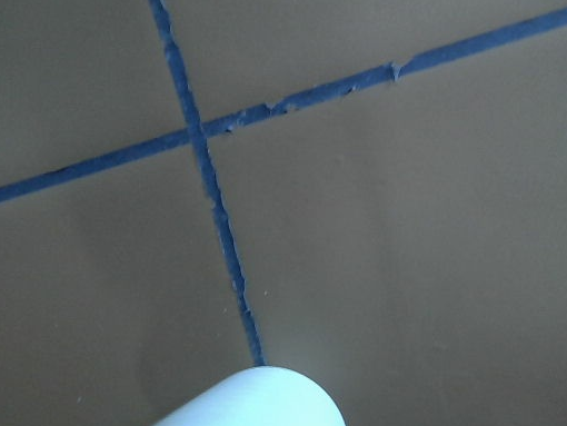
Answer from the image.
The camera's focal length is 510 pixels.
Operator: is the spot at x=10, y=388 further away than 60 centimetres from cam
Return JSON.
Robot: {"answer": false}
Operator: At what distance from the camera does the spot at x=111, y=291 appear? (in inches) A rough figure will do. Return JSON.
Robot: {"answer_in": 13}
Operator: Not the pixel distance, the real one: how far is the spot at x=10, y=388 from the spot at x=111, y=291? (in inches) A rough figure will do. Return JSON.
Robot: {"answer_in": 4}
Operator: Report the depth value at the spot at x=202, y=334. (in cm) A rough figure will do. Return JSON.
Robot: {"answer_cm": 33}
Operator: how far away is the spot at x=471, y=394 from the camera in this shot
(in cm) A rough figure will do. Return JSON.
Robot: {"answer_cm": 32}
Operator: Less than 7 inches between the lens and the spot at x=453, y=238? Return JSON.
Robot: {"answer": false}
